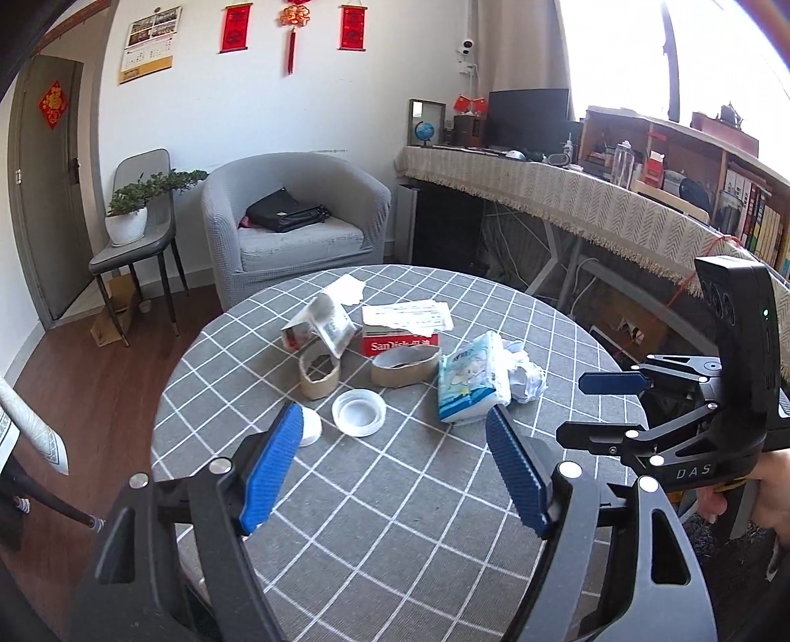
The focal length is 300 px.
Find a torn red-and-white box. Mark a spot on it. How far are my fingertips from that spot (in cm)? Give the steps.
Where the fingertips would meet: at (392, 406), depth: about 13.1 cm
Torn red-and-white box: at (401, 324), depth: about 25.4 cm
Forward = object depth - fingertip depth = 25.4 - 13.1 = 12.3 cm
Right of the fingertips: about 0.8 cm
Down from the fingertips: about -3.7 cm
Distance = sqrt(forward^2 + right^2 + down^2) = sqrt(12.3^2 + 0.8^2 + (-3.7)^2) = 12.9 cm
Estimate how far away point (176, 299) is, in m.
1.37
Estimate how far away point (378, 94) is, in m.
1.31
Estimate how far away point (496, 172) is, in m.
1.00
